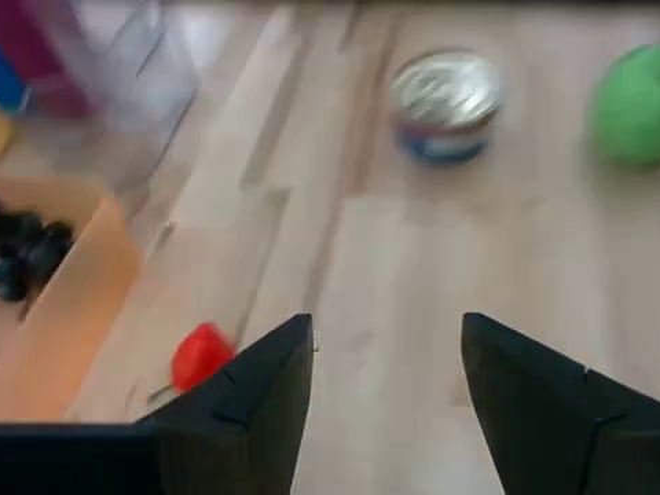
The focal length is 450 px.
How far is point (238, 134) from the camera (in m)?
0.388
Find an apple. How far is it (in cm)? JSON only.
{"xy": [657, 107], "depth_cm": 28.5}
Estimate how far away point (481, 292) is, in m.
0.287
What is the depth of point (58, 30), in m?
0.310
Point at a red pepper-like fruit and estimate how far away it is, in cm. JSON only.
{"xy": [205, 351], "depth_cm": 24.2}
